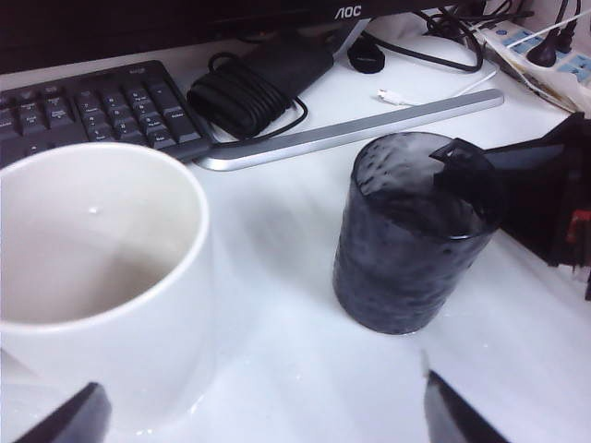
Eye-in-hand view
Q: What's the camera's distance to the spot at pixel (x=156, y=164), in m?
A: 0.169 meters.
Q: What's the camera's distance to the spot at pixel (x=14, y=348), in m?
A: 0.129 meters.
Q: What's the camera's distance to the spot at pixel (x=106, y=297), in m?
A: 0.221 meters.
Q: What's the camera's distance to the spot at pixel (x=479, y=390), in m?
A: 0.240 meters.
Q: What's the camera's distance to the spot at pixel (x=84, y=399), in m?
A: 0.089 meters.
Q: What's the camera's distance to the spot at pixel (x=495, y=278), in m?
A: 0.293 meters.
